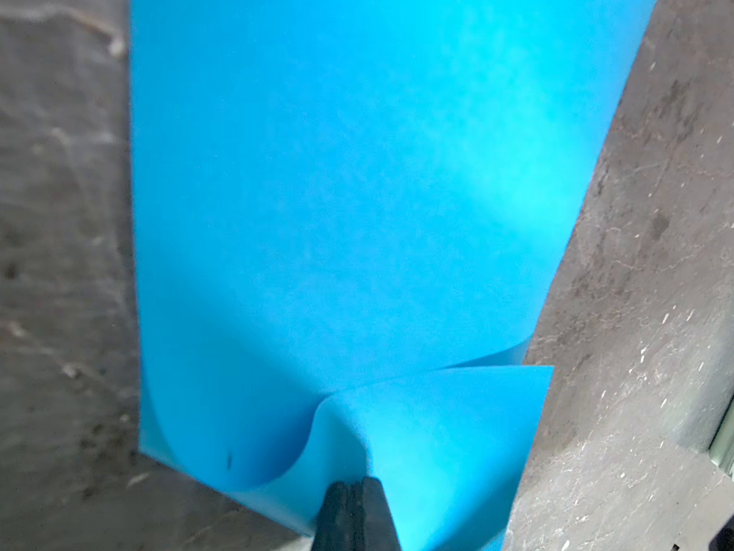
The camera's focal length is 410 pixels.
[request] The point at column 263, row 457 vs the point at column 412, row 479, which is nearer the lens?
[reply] The point at column 263, row 457
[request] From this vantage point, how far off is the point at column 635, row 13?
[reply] 97 mm
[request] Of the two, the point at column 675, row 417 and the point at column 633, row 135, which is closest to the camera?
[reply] The point at column 633, row 135
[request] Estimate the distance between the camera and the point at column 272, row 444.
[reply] 77 mm
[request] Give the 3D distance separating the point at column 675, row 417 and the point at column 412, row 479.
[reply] 268 mm
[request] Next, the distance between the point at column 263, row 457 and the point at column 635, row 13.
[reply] 123 mm
